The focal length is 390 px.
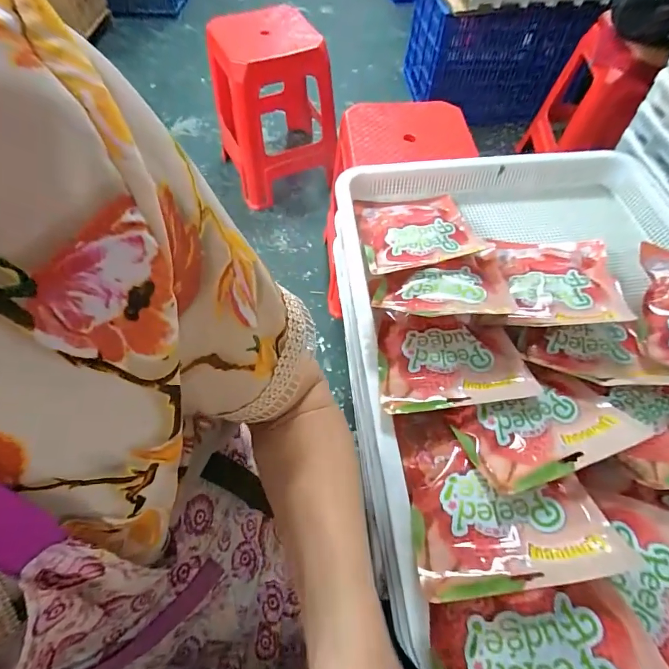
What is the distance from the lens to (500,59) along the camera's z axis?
1600 millimetres

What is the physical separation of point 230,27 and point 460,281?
1229 millimetres

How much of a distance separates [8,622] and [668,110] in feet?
3.948

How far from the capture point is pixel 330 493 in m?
0.228

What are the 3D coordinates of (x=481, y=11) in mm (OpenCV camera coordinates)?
(545, -1201, 1430)

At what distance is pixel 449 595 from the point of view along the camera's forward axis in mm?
282

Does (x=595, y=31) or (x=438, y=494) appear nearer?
(x=438, y=494)

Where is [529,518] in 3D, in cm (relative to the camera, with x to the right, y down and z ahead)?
(16.2, 15.3, 32.0)

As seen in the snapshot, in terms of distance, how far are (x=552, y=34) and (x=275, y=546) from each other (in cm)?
199.6

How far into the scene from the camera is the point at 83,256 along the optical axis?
108mm

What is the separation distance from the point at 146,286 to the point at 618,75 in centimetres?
156.6

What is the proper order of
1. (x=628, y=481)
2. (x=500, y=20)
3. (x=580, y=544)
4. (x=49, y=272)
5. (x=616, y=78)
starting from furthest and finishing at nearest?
(x=500, y=20) → (x=616, y=78) → (x=628, y=481) → (x=580, y=544) → (x=49, y=272)

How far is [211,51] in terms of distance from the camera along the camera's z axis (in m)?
1.192

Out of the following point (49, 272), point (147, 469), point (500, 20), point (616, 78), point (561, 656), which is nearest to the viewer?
point (49, 272)

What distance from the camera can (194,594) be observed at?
1.019 ft

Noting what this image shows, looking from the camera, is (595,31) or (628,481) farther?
(595,31)

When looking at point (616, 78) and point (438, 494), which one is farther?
point (616, 78)

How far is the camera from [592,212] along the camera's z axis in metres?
0.610

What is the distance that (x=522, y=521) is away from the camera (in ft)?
1.045

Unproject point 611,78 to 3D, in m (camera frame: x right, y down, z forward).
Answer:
(0.832, -0.770, 1.157)

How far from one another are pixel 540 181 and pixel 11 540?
74.8 cm

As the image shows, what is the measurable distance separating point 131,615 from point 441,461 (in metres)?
0.279

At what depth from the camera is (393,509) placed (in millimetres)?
351
